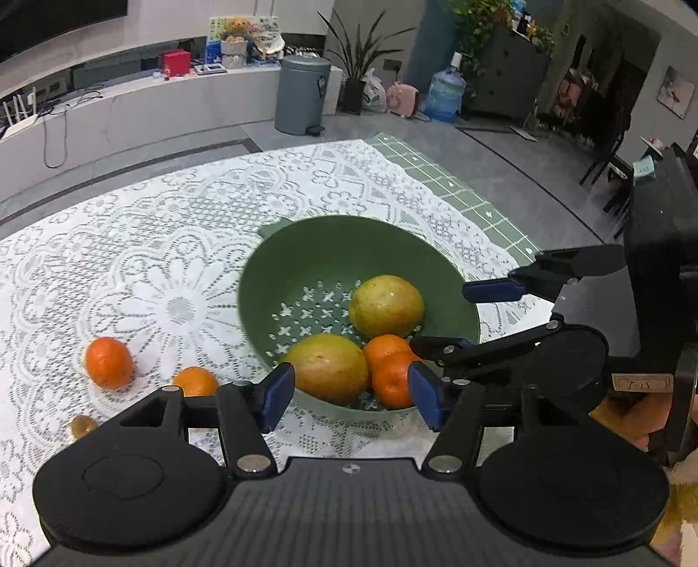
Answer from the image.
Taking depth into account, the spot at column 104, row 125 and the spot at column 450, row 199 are one hundred fifty-six centimetres apart.
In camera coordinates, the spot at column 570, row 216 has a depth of one hundred seventy centimetres.
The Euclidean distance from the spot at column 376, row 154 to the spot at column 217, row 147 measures one hundred eight centimetres.
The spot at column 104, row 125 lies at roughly one hundred five centimetres from the camera.
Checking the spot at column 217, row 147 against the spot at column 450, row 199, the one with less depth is the spot at column 450, row 199.
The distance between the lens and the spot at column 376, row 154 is sixty-one centimetres.
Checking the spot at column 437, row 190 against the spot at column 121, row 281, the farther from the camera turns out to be the spot at column 437, row 190.
